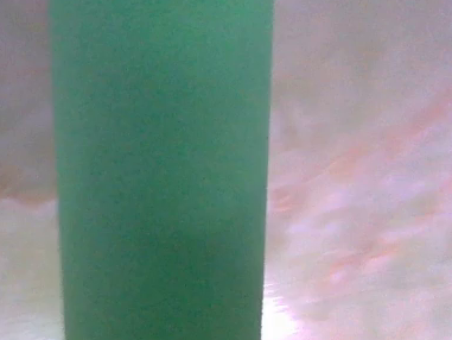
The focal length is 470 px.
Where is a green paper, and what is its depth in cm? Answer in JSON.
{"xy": [163, 29], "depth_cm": 4.9}
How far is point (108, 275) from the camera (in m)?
0.055
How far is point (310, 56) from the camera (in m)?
0.162
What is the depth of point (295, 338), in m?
0.185
